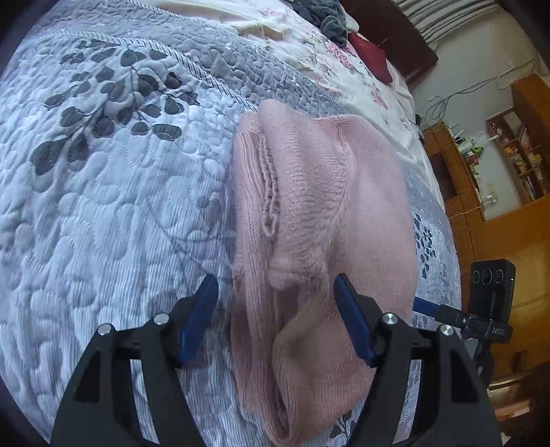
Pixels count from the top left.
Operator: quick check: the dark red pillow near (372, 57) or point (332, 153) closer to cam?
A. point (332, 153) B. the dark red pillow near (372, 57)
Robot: A
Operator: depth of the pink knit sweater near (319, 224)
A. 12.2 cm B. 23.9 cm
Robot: A
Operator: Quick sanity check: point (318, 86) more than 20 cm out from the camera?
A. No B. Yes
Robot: B
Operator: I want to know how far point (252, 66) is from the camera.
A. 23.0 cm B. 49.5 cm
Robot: A
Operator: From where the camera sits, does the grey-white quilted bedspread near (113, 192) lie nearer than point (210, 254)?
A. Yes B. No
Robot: A
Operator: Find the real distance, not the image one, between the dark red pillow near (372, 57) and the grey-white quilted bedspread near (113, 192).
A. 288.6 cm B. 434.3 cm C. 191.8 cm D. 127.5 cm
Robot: D
